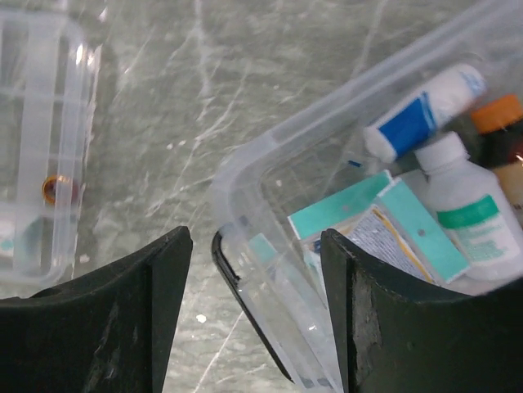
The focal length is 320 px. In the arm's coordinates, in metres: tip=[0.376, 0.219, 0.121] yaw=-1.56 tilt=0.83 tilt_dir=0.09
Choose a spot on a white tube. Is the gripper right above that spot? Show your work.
White tube: pixel (425, 110)
Spot straight below the gripper: (275, 207)
Error right in the image ≈ 0.103 m
Error up in the image ≈ 0.070 m
Image right, in the arm's axes = (cos(yaw), sin(yaw)) = (cos(-1.56), sin(-1.56)) = (0.011, -1.000)
Image up, in the arm's axes = (-sin(yaw), cos(yaw)) = (1.000, 0.011)
Move = error right × image right + error up × image up = 0.103 × (0.011, -1.000) + 0.070 × (1.000, 0.011) = (0.071, -0.102) m
Goal = tip + move = (0.376, 0.219) + (0.071, -0.102) = (0.447, 0.117) m
Length of the move = √(0.071² + (-0.102)²) = 0.124 m
Lined up (within 0.02 m)? 0.124 ≥ 0.02, so no
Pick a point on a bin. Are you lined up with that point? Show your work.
Bin: pixel (270, 172)
Spot straight below the gripper: (275, 207)
Error right in the image ≈ -0.004 m
Error up in the image ≈ 0.028 m
Image right, in the arm's axes = (cos(yaw), sin(yaw)) = (cos(-1.56), sin(-1.56)) = (0.011, -1.000)
Image up, in the arm's axes = (-sin(yaw), cos(yaw)) = (1.000, 0.011)
Move = error right × image right + error up × image up = -0.004 × (0.011, -1.000) + 0.028 × (1.000, 0.011) = (0.028, 0.004) m
Goal = tip + move = (0.376, 0.219) + (0.028, 0.004) = (0.404, 0.223) m
Length of the move = √(0.028² + 0.004²) = 0.028 m
Lined up (within 0.02 m)? 0.028 ≥ 0.02, so no
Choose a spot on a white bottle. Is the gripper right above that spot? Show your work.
White bottle: pixel (470, 205)
Spot straight below the gripper: (275, 207)
Error right in the image ≈ 0.130 m
Error up in the image ≈ 0.008 m
Image right, in the arm's axes = (cos(yaw), sin(yaw)) = (cos(-1.56), sin(-1.56)) = (0.011, -1.000)
Image up, in the arm's axes = (-sin(yaw), cos(yaw)) = (1.000, 0.011)
Move = error right × image right + error up × image up = 0.130 × (0.011, -1.000) + 0.008 × (1.000, 0.011) = (0.009, -0.130) m
Goal = tip + move = (0.376, 0.219) + (0.009, -0.130) = (0.385, 0.089) m
Length of the move = √(0.009² + (-0.130)²) = 0.130 m
Lined up (within 0.02 m)? 0.130 ≥ 0.02, so no
